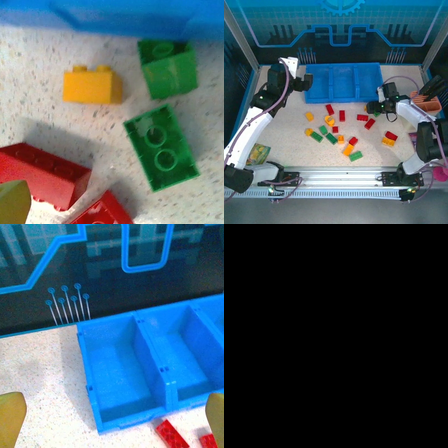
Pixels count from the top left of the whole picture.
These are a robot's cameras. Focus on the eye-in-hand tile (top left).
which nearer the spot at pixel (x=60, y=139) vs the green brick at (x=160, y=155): green brick at (x=160, y=155)
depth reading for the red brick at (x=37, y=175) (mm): 147
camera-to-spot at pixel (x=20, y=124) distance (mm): 184
